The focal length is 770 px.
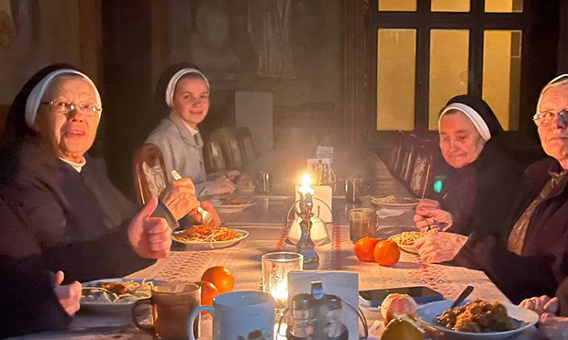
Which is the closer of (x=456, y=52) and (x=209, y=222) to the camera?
(x=209, y=222)

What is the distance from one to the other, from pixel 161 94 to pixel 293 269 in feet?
10.5

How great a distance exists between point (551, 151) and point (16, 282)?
1930 millimetres

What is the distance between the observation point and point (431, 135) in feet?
25.1

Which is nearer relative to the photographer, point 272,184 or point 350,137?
point 272,184

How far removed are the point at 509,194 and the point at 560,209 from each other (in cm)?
112

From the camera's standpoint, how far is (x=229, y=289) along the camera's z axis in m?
1.91

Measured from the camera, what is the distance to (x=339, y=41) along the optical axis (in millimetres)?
7310

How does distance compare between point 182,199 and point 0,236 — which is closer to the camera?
point 0,236

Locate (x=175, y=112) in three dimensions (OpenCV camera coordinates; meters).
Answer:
(-0.68, -0.37, 4.95)

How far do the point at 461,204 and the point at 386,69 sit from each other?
4121 mm

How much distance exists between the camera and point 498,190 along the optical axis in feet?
12.6

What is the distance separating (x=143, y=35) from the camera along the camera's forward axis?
22.4 feet

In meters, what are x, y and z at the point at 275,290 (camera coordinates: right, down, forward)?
(-0.02, 0.30, 1.95)

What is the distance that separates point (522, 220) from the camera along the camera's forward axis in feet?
10.1

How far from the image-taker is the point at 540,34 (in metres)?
7.55

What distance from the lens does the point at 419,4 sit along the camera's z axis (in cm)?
772

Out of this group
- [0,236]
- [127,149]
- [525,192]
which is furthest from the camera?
[127,149]

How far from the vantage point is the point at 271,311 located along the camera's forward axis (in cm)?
146

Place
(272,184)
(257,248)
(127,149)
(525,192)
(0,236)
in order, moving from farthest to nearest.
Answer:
1. (127,149)
2. (272,184)
3. (525,192)
4. (257,248)
5. (0,236)

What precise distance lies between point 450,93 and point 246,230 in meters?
5.13

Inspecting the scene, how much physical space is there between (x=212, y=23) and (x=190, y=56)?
37 centimetres

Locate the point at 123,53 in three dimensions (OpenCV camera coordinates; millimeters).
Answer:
(-1391, -1014, 6849)
